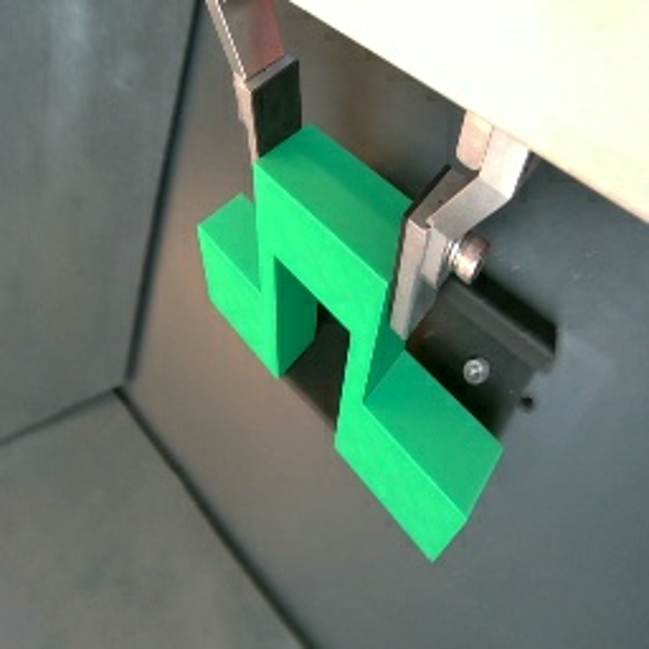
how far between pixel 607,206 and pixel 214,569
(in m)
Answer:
approx. 0.308 meters
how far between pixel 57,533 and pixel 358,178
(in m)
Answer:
approx. 0.344 meters
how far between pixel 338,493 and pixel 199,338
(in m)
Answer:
approx. 0.140 meters
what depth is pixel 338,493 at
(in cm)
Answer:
approx. 26.0 centimeters
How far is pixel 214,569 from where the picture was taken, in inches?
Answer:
approx. 12.1 inches
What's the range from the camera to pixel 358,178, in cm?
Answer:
approx. 14.5 centimeters
